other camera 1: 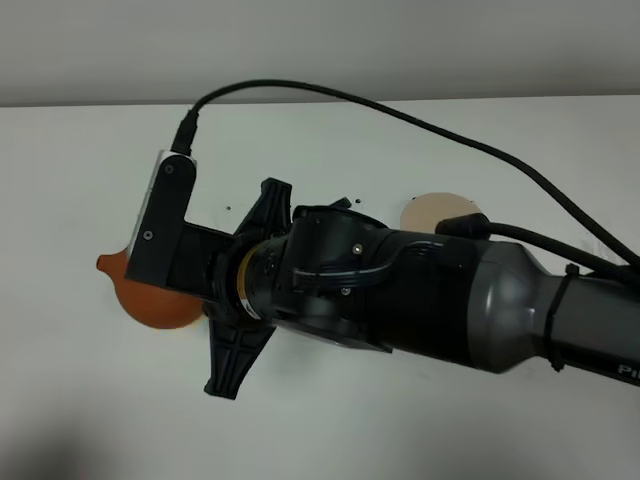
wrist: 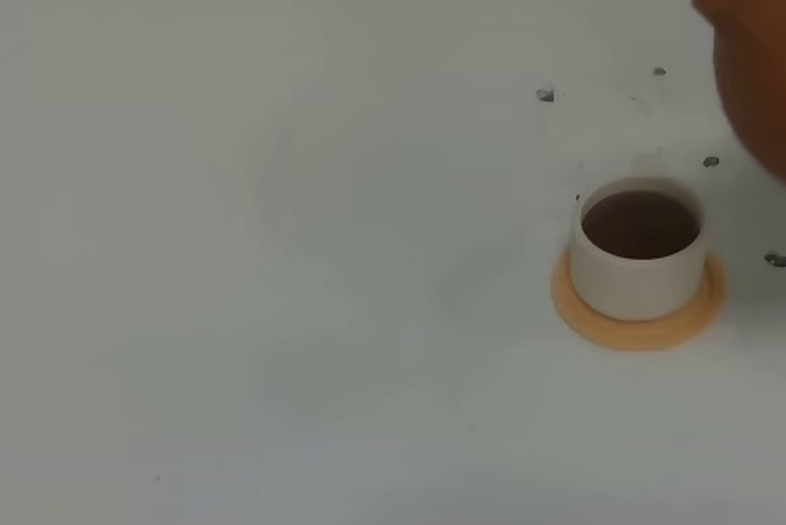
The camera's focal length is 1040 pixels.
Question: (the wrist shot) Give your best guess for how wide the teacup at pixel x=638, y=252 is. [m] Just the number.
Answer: 0.053

